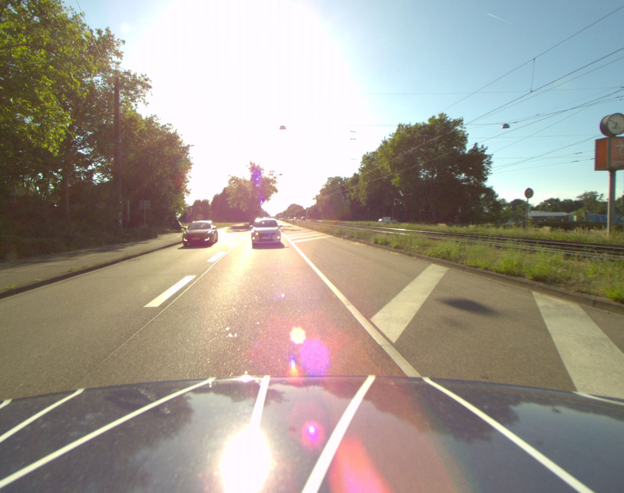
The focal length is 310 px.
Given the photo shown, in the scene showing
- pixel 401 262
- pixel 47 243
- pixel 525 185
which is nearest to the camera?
pixel 401 262

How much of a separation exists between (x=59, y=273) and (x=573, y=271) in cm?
1271

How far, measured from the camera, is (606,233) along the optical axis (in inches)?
603

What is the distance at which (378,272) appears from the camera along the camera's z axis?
8.58 meters

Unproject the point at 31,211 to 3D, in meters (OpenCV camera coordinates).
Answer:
(-19.92, -2.38, 19.19)

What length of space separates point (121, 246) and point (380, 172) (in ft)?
184

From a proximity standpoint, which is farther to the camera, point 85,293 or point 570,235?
point 570,235

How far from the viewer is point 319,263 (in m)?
10.3

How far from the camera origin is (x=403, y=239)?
1376 centimetres

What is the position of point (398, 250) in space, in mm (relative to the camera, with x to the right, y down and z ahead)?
(3094, 110, 12222)

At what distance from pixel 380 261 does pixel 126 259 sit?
9843 mm

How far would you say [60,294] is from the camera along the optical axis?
678 cm

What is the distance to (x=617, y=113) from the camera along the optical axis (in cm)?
1444

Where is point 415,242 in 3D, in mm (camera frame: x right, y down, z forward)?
(3686, -170, 12146)

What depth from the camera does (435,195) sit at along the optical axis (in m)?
58.3

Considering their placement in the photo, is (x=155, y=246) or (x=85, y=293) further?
(x=155, y=246)

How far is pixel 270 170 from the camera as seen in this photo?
5873 centimetres

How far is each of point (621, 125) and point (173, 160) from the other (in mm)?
35461

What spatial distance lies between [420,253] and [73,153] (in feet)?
85.3

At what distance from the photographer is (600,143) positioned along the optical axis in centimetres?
1468

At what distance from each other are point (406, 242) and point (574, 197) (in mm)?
39184

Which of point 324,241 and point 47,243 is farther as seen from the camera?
point 324,241

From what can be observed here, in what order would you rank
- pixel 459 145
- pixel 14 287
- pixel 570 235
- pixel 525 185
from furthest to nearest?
pixel 459 145 > pixel 525 185 > pixel 570 235 > pixel 14 287
